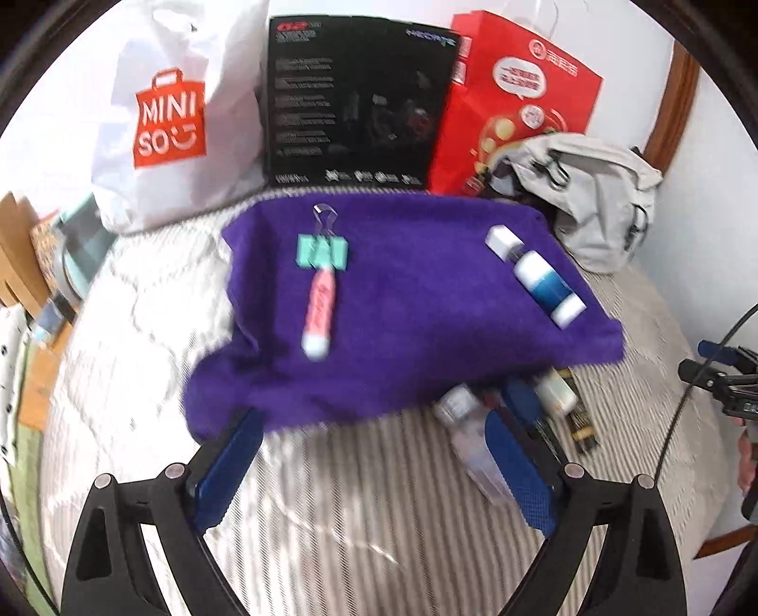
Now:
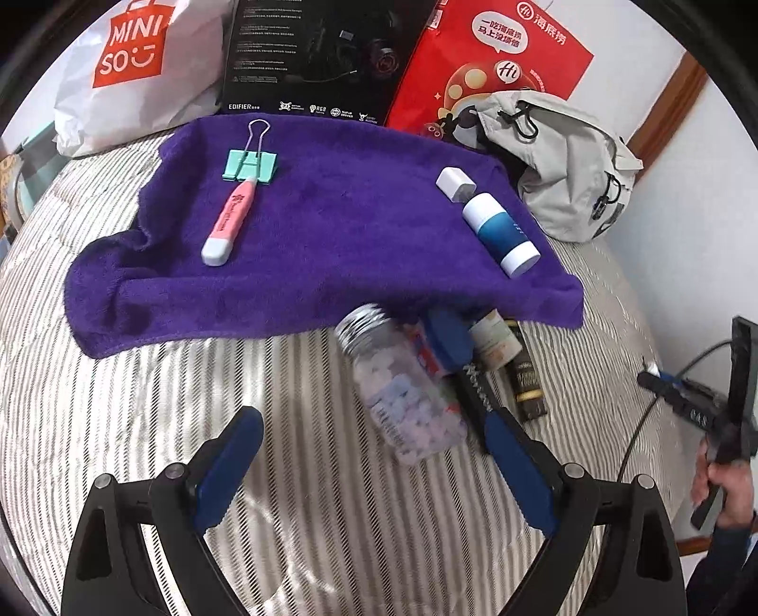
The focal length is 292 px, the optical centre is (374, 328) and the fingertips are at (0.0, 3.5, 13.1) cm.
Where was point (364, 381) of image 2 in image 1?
[460, 447]
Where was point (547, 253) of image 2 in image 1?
[591, 303]
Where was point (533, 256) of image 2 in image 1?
[579, 309]
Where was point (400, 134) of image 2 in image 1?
[447, 200]
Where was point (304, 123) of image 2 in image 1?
[362, 201]
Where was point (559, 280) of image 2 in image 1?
[604, 328]
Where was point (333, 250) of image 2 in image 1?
[416, 333]
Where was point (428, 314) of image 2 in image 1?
[505, 385]
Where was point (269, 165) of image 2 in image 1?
[342, 251]
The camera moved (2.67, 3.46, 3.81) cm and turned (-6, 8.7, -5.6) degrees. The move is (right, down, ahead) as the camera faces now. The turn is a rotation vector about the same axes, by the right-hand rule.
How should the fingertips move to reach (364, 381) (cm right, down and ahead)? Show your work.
Same point in image 1: (460, 447)
Lens distortion: too large to triangulate
Depth by eye ≈ 14.2 cm
Right of the camera = (x − centre x) × depth ÷ focal length = (364 − 374) × 14.2 ÷ 292 = -0.5 cm
Down from the camera = (y − centre y) × depth ÷ focal length = (381 − 328) × 14.2 ÷ 292 = 2.6 cm
Offset = (right, down, depth) − fingertips = (-0.5, 2.6, 14.2) − (0.0, 3.5, 13.1) = (-0.5, -0.9, 1.1) cm
If I closed now, would that point be between the fingertips? maybe
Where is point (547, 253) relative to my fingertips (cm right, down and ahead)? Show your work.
Same point in image 1: (591, 303)
Lens distortion: too large to triangulate
Depth by eye ≈ 23.2 cm
Right of the camera ≈ 16.2 cm
Down from the camera ≈ -7.0 cm
Offset = (right, down, depth) − fingertips = (16.2, -7.0, 23.2) − (0.0, 3.5, 13.1) = (16.2, -10.5, 10.1) cm
If I closed now, would that point be between the fingertips? no
